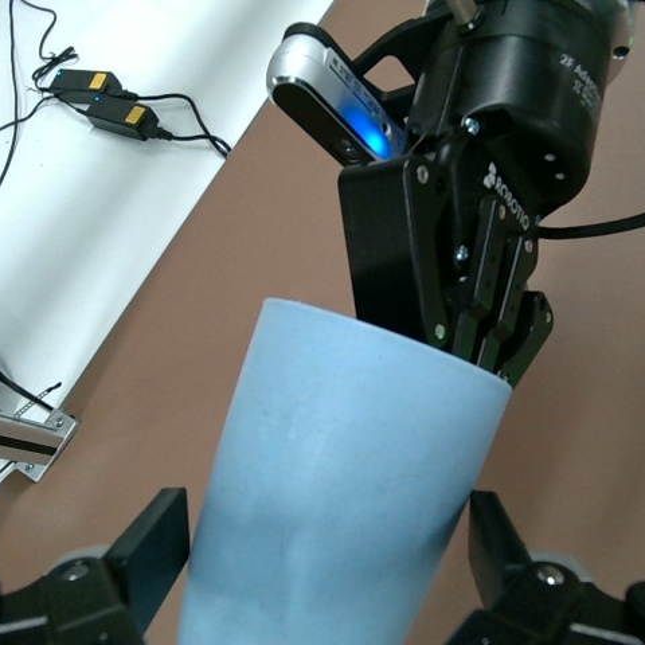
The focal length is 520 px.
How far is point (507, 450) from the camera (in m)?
0.534
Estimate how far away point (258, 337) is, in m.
0.140
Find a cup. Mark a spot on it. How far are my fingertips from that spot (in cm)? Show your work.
Where the fingertips would meet: at (326, 525), depth ≈ 16.4 cm
Cup: at (328, 472), depth ≈ 12.4 cm
Ahead = object depth - fingertip depth = 12.4 - 16.4 = -4.0 cm
Right of the fingertips ≈ 0.3 cm
Down from the fingertips ≈ -2.8 cm
Total distance = √(ahead² + right² + down²) = √((-4.0)² + 0.3² + (-2.8)²) = 4.9 cm
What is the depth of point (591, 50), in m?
0.192
